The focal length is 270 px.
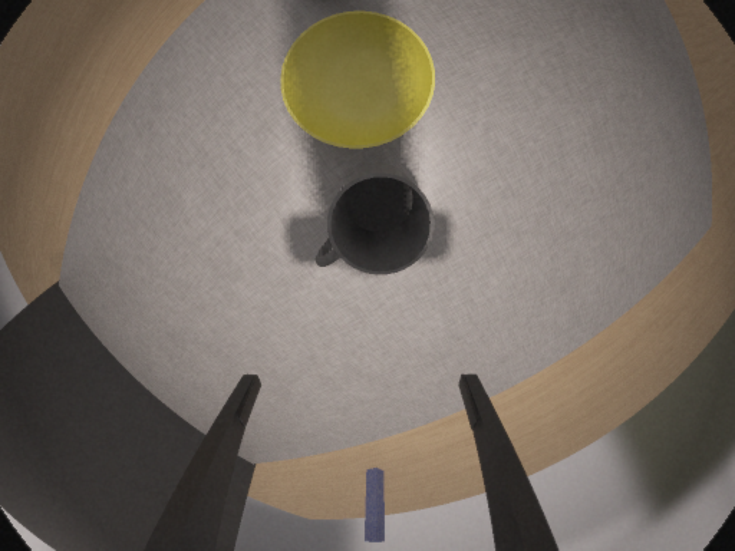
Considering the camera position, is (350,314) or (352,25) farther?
(350,314)

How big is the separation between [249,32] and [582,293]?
0.592m

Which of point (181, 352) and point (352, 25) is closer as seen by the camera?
point (352, 25)

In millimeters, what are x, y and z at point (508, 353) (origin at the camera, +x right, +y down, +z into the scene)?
(239, 132, 401)

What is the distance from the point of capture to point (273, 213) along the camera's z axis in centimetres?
30.1

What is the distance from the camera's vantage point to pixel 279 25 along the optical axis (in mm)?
194

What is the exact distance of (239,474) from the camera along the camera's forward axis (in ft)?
1.972

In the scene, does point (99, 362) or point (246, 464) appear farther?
point (246, 464)

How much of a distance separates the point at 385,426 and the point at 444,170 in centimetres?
49.3

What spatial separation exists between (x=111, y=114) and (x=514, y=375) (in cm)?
193.3

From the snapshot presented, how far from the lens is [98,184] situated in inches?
10.59

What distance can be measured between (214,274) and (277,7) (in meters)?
0.358

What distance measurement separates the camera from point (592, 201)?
0.275 metres

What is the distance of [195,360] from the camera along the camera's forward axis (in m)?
0.433

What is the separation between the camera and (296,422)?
508mm

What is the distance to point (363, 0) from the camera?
182 millimetres

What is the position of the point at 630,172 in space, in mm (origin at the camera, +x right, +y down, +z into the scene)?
(397, -155, 246)
